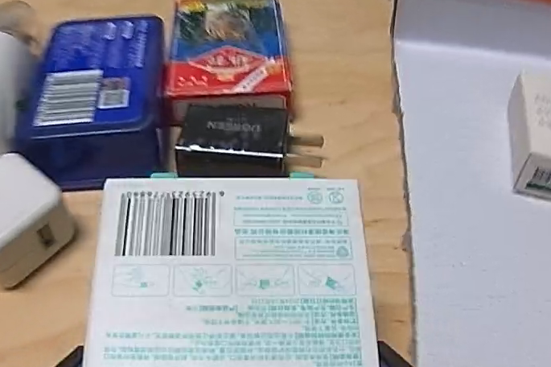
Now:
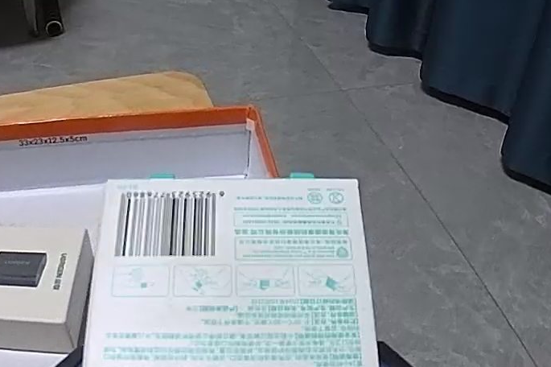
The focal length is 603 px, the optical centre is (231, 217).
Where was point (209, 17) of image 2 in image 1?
out of view
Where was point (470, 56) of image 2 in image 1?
out of view
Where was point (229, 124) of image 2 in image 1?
out of view
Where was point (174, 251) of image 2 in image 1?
moved
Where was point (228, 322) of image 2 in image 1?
moved
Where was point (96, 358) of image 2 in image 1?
on the gripper
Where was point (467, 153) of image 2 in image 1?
out of view
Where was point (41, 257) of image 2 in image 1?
out of view
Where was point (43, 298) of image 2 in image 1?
out of view
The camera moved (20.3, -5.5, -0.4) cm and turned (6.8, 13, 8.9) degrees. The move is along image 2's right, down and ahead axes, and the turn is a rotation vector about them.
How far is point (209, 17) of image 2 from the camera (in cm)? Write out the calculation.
In image 1: out of view, so can't triangulate
Estimated depth ≈ 133.4 cm
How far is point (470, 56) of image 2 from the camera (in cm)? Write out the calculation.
In image 1: out of view, so can't triangulate
Estimated depth ≈ 103.3 cm
